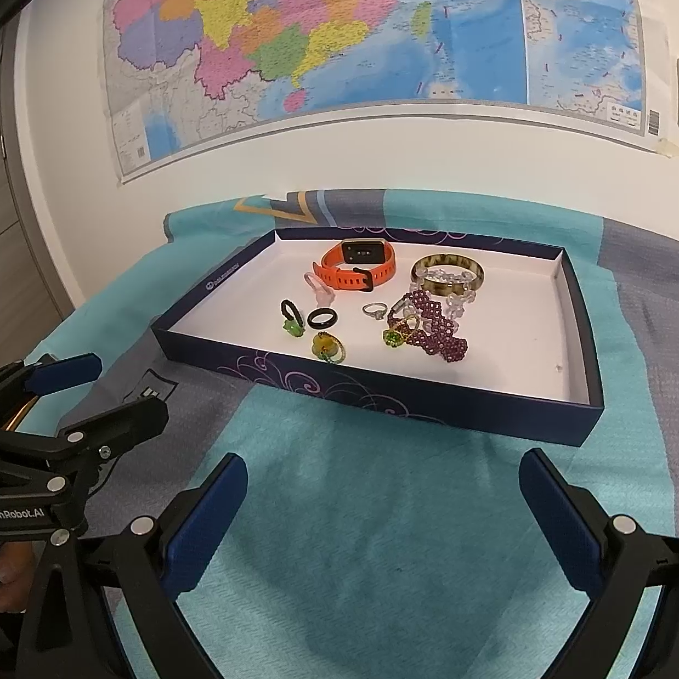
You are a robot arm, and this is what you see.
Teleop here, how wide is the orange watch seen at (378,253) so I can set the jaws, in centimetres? 7.1 centimetres
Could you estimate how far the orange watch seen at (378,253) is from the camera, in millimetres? 298 millimetres
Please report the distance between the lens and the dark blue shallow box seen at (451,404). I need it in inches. 6.2 inches
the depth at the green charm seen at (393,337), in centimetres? 22.0 centimetres
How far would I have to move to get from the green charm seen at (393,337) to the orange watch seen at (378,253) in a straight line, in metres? 0.114 metres
